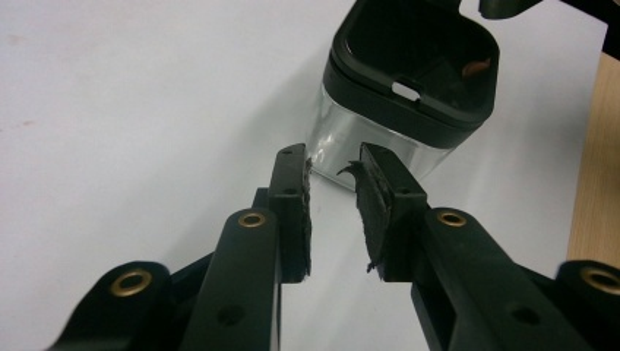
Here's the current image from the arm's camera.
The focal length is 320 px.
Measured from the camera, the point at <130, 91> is 20.5 cm away.
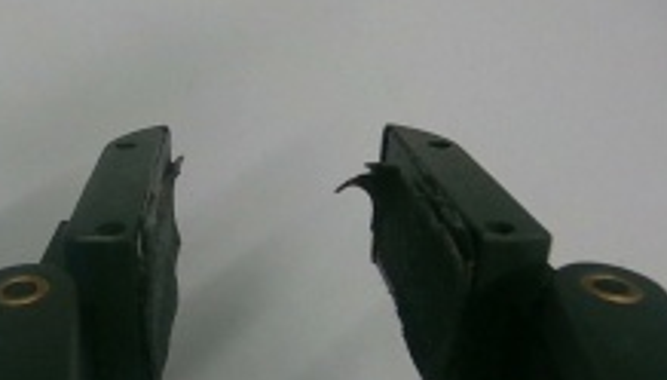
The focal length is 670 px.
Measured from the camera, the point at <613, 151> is 19.2 cm away.
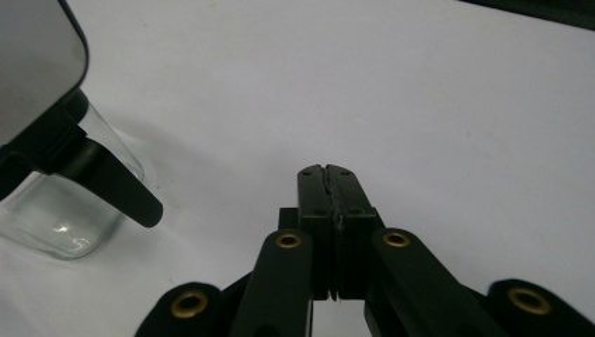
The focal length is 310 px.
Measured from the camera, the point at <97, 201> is 19.9 cm away.
